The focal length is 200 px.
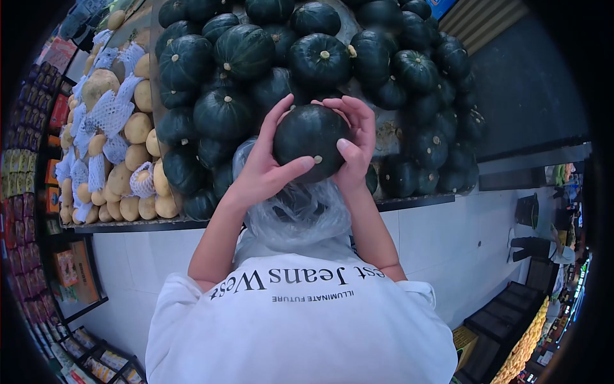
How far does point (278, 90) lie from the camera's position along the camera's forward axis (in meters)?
0.259

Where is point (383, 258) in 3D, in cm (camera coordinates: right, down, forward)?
(15.4, 9.8, 31.5)

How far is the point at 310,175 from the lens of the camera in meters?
0.241

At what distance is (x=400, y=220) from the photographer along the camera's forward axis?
1399mm

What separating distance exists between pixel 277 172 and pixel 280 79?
0.513 feet

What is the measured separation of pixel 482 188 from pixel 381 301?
7.970ft

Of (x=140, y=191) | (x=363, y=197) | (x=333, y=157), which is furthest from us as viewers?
(x=140, y=191)

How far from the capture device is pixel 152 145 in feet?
1.010

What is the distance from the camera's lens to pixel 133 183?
1.010 ft

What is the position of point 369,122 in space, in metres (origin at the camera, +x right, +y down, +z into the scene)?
(0.088, -0.096, 0.212)

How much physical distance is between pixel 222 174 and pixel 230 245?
0.118 meters

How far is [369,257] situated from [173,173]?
0.377 meters

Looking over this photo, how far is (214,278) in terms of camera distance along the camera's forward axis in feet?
0.930

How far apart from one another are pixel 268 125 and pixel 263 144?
0.077ft

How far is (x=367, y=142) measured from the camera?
22.5cm

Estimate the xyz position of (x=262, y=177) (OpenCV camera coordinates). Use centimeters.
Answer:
(-4.1, -3.0, 23.1)

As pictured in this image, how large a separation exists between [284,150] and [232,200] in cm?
9.4

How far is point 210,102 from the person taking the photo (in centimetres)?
22.8

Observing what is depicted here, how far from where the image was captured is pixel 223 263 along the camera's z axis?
29.9 cm

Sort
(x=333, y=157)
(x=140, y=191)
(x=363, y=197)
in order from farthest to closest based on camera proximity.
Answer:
(x=140, y=191) > (x=363, y=197) > (x=333, y=157)

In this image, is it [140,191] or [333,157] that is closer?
[333,157]

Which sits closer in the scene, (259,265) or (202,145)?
(259,265)
